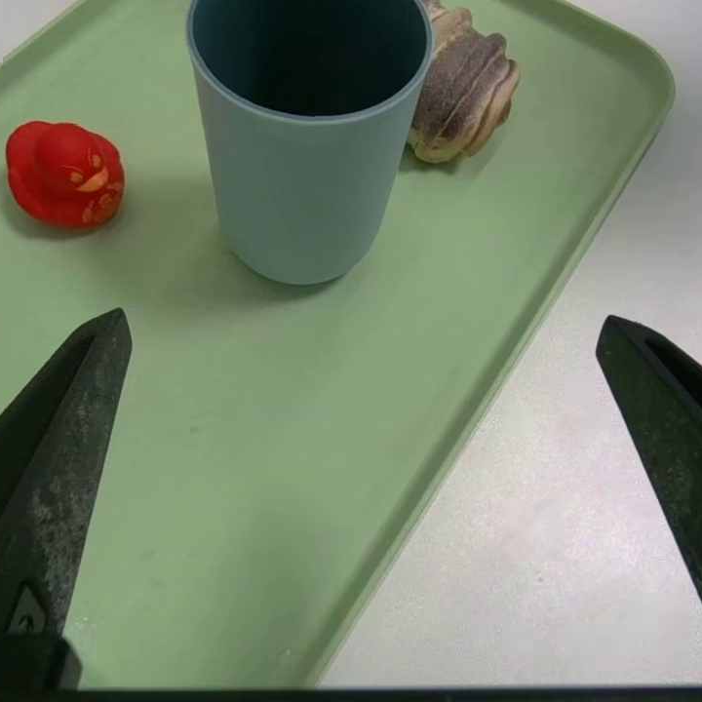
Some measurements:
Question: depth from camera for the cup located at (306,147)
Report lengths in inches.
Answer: ~7 in.

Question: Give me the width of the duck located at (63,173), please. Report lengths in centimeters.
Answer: ~5 cm.

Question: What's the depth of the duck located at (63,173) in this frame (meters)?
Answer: ~0.24 m.

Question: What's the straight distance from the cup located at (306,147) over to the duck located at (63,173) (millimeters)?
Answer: ~115 mm.

